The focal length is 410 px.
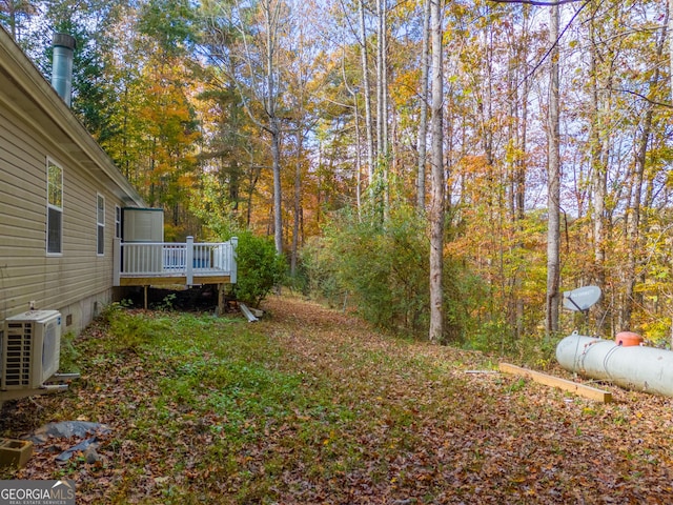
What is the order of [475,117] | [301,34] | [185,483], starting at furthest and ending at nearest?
[301,34], [475,117], [185,483]

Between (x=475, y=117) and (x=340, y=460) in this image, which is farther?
(x=475, y=117)

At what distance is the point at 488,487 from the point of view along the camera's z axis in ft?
10.8

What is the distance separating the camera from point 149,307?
11133 millimetres

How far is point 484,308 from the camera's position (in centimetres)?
1030

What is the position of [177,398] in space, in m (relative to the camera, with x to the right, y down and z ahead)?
(-1.82, 1.66, 4.70)

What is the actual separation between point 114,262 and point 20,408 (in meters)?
6.76

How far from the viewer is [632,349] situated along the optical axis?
6051mm

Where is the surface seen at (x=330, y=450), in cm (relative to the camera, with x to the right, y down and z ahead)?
(-5, 183, 382)

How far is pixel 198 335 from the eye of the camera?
8.02 metres

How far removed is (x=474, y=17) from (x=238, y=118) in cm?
1925

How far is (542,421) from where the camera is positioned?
4734 millimetres

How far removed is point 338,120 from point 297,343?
61.9 ft

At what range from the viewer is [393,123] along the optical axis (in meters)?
18.0

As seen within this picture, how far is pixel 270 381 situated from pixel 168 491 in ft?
8.76

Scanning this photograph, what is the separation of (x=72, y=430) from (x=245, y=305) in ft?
27.3

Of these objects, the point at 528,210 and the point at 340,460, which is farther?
the point at 528,210

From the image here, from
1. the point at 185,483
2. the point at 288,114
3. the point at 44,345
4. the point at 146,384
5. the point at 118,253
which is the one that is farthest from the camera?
the point at 288,114

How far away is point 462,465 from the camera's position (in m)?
3.62

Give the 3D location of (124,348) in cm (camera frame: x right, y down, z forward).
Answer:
(-316, 143, 615)

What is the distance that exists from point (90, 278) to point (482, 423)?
748 centimetres

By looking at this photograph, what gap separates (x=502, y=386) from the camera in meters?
6.03

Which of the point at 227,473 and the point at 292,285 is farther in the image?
the point at 292,285
